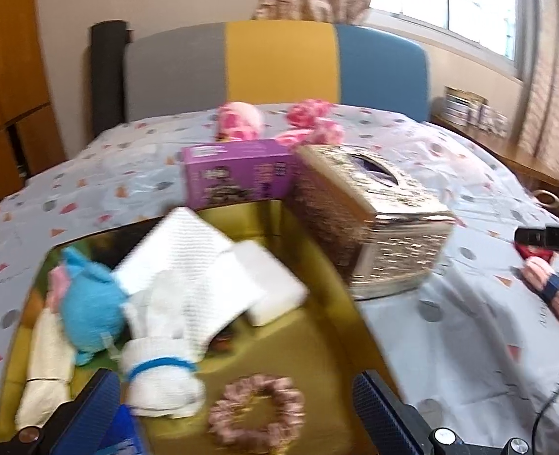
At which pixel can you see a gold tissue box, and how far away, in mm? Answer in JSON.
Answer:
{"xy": [371, 222], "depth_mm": 242}

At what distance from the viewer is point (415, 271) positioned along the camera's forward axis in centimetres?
29.0

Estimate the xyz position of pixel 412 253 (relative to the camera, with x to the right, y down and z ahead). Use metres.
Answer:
(0.127, 0.020, 0.268)

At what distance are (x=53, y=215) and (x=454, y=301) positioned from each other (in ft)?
2.04

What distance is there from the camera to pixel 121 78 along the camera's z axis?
975mm

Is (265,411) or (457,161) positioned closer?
(265,411)

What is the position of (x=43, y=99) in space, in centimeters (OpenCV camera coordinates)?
(-105.4, -68.5, 101.0)

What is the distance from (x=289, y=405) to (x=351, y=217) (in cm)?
16.0

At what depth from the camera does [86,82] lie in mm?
1096

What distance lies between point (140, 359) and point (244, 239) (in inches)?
8.14

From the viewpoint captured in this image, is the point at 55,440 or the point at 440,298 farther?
the point at 440,298

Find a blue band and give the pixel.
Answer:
(162,362)

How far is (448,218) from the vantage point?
26.8 centimetres

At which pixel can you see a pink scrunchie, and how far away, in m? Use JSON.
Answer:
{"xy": [258, 414], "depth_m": 0.189}

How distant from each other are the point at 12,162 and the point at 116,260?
3.489ft

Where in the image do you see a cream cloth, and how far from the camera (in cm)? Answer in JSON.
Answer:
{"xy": [45, 370], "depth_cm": 16.6}

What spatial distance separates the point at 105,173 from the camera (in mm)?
536

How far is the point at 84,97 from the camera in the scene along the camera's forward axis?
1.13 m

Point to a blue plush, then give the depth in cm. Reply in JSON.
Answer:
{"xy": [89, 294], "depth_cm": 19.3}

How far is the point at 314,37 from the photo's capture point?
0.92 metres

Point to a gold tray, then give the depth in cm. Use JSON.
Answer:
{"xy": [317, 286], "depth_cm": 28.2}

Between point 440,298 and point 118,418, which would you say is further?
point 440,298

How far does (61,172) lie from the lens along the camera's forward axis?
59.7cm
